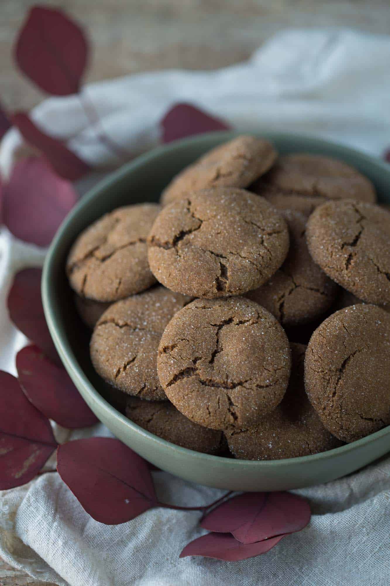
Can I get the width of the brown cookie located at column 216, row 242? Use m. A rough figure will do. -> It's about 0.07 metres across.
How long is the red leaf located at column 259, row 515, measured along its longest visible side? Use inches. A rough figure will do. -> around 2 inches
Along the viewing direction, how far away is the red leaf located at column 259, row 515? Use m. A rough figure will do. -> About 0.40 metres from the camera.
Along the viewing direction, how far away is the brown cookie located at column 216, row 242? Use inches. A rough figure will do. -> About 16 inches.
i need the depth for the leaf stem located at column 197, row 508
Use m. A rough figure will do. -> I'd estimate 0.42 metres.
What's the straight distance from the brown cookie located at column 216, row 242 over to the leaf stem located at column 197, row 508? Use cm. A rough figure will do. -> It comes to 14 centimetres.
